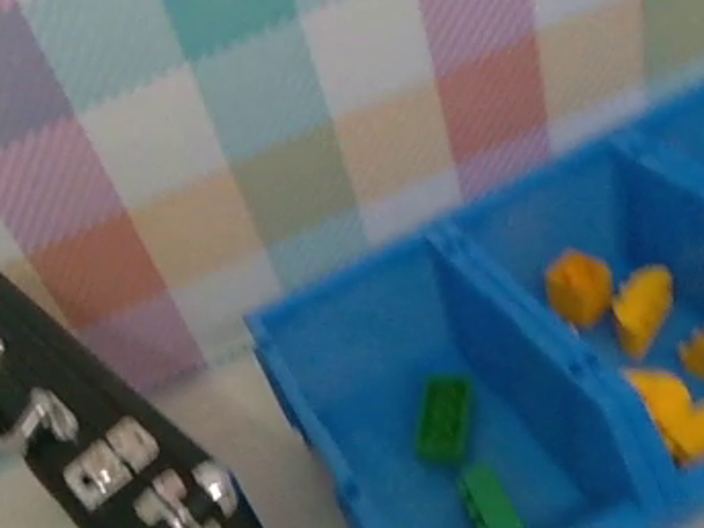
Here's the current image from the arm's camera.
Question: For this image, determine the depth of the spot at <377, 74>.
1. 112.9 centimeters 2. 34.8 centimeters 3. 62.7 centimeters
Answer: 3

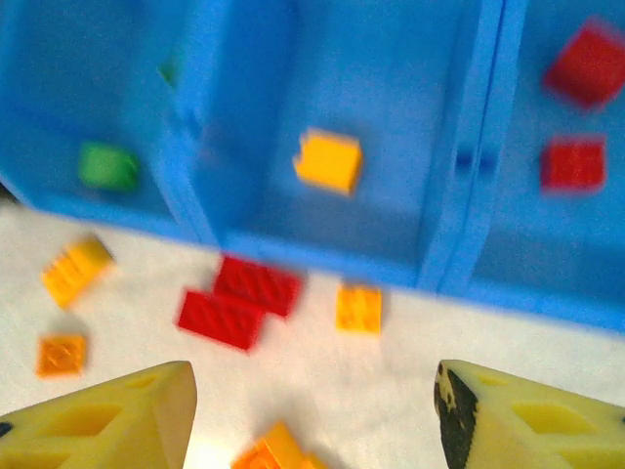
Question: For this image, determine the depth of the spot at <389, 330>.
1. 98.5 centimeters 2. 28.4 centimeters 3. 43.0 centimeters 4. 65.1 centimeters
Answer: 2

